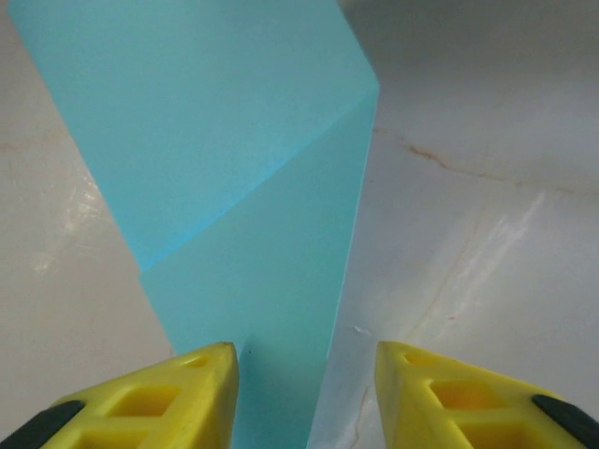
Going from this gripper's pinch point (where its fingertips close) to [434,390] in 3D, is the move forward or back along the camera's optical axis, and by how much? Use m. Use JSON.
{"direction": "back", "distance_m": 0.024}

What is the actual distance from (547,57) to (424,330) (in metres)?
0.095

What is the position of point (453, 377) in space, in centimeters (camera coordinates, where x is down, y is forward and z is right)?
(3.0, 7.0, 3.0)

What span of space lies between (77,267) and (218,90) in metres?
0.078

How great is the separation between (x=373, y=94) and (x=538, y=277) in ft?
0.257

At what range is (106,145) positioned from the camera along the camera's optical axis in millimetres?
124

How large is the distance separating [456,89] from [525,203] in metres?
0.042

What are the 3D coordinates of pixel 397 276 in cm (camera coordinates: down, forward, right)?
(1.7, 11.8, 3.1)

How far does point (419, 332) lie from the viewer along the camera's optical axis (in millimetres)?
118

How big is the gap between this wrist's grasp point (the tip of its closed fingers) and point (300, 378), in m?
0.031

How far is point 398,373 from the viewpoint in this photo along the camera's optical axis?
0.073m

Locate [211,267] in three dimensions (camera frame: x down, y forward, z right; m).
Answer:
(0.015, 0.123, -0.029)

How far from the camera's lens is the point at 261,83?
121 mm

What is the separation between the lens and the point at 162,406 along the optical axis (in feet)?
0.239

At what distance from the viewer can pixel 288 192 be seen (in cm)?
12.1

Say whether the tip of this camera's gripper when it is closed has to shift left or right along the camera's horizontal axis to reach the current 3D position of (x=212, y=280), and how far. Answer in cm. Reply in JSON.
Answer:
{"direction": "left", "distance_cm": 3.1}

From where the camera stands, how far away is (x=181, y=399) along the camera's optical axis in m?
0.065

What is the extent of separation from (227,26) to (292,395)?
12.3 cm

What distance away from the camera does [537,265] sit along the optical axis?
116mm

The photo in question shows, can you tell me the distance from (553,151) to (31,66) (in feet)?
0.577

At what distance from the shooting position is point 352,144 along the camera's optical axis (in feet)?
0.391

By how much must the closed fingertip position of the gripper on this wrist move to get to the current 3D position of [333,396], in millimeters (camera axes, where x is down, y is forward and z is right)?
(22, 27, 9)
